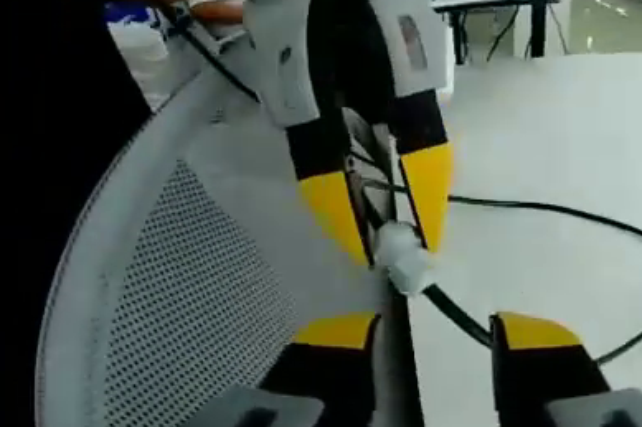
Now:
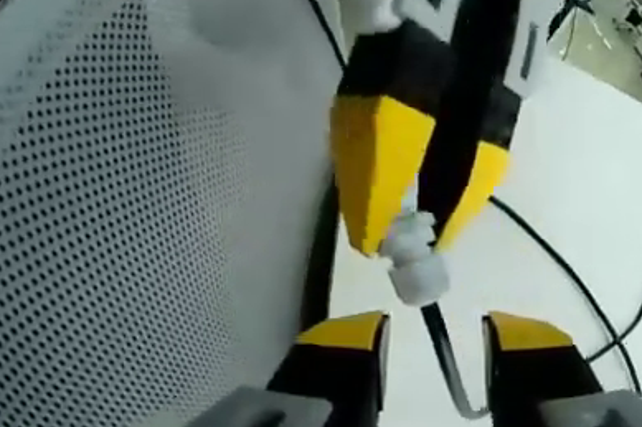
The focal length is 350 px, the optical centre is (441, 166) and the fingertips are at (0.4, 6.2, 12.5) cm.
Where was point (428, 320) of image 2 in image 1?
[439, 303]
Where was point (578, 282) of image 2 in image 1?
out of view
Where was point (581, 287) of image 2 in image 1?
out of view
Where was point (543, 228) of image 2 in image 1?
[592, 205]
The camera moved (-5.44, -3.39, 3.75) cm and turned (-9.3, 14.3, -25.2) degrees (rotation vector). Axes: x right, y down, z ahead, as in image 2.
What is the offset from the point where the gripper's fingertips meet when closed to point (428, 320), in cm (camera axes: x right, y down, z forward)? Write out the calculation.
Match in image 1: (439, 303)
Lens distortion: small
With the camera's turn undone = (439, 303) rotated by (9.3, -14.3, 25.2) degrees = (307, 215)
Disparity in x = 307 - 428 = -121 px
Pixels from centre = 307 - 441 = -134 px
Depth = (focal length × move right - pixels from centre × move ahead) / disparity = (350 × (-5.44) - (-134) × 3.75) / (-121) = (-1904 - (-502.5)) / (-121) = -1401.5 / (-121) = 11.6 cm
Right of the camera ≈ -0.5 cm
Down from the camera ≈ 5.5 cm
Offset = (right, down, depth) - fingertips = (-0.5, 5.5, 11.6) - (0.4, 6.2, 12.5) = (-0.9, -0.7, -0.9) cm
Between the fingers? yes
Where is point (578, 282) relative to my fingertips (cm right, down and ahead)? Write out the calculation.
Match in image 1: out of view, so can't triangulate
Estimated depth ≈ 34.0 cm
Right of the camera ≈ 14.7 cm
Down from the camera ≈ 12.5 cm
Offset = (right, down, depth) - fingertips = (14.7, 12.5, 34.0) - (0.4, 6.2, 12.5) = (14.3, 6.3, 21.5) cm
Between the fingers? no
